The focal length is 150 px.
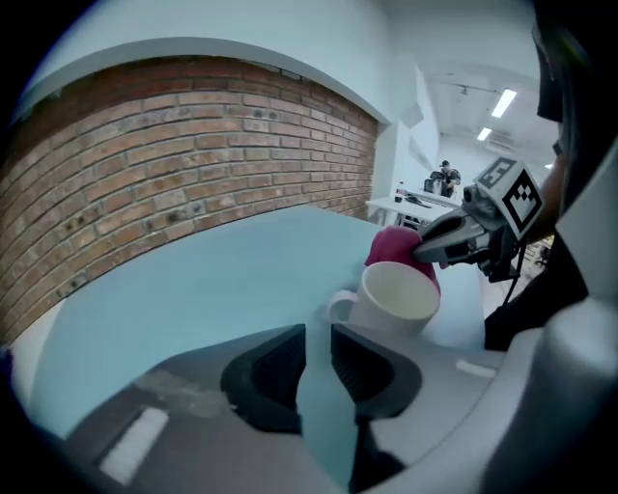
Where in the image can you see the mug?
(396,295)

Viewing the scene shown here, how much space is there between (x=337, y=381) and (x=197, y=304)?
0.244 meters

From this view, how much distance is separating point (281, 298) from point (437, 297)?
0.212 metres

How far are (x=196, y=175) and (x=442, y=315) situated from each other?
2.476ft

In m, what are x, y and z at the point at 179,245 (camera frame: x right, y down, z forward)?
(-0.444, -0.023, 0.382)

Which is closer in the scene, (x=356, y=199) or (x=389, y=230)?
(x=389, y=230)

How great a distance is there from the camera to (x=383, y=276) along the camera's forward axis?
15.0 centimetres

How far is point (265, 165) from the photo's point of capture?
0.555 meters

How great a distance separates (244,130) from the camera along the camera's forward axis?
0.433 metres

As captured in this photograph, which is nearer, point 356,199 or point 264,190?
point 264,190

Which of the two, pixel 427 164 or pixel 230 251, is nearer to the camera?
pixel 230 251

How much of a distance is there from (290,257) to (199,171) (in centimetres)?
45.4

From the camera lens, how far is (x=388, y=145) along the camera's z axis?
3.236 feet

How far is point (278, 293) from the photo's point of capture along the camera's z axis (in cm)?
23.9

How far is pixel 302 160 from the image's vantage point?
2.196ft

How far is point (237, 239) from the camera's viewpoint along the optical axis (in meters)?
0.414

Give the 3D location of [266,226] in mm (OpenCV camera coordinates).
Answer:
(-170, -94, 504)

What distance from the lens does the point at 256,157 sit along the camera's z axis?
515mm
